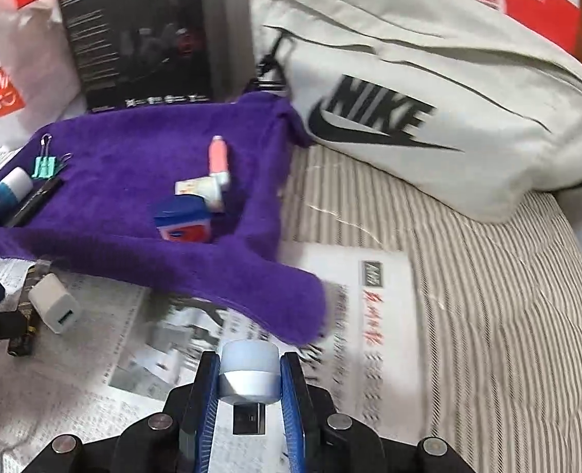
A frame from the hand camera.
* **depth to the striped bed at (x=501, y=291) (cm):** 20.8
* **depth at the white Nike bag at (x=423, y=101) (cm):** 22.2
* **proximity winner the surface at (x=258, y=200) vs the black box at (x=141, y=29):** surface at (x=258, y=200)
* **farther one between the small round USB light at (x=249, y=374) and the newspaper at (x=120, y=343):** newspaper
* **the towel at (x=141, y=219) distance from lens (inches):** 9.3
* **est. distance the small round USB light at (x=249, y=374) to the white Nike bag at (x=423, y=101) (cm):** 23.2
